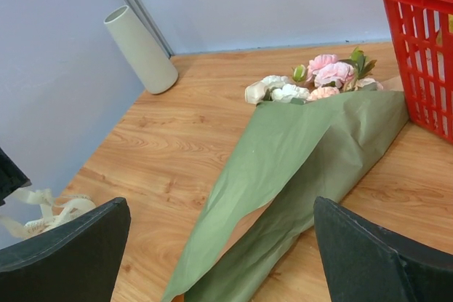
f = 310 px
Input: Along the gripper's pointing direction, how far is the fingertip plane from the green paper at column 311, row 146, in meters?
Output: 0.160 meters.
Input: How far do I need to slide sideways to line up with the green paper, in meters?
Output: Should be 0.106 meters right.
